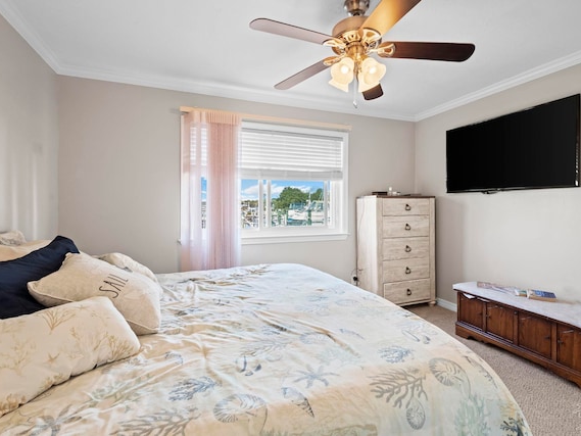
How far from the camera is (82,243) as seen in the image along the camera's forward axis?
2.95m

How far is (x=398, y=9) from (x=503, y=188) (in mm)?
2383

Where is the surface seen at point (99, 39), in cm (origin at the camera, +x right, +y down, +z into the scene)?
(-144, -135, 241)

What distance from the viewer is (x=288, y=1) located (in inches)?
75.1

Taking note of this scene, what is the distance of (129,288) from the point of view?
4.53 feet

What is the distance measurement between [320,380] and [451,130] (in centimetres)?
356

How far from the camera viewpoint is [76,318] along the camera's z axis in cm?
106

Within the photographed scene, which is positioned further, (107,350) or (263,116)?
(263,116)

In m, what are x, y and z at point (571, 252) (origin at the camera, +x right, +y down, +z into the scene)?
(2.40, 0.30, 2.54)

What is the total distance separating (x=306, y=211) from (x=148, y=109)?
2.02 m

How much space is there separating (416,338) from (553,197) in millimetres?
2451

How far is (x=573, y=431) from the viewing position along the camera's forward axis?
168 cm

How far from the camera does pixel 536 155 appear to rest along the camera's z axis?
106 inches

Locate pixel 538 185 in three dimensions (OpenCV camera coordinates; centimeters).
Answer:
(224, -30, 269)

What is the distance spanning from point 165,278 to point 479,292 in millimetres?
2704

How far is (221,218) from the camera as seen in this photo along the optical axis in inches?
127

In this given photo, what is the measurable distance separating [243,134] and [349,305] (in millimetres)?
2464

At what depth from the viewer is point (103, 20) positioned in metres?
2.17

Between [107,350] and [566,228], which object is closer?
[107,350]

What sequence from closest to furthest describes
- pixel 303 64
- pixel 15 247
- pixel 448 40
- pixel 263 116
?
pixel 15 247, pixel 448 40, pixel 303 64, pixel 263 116

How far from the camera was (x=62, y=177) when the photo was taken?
289cm

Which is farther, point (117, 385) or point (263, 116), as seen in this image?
point (263, 116)

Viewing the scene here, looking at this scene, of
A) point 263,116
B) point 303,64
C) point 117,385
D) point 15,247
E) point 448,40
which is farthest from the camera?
point 263,116
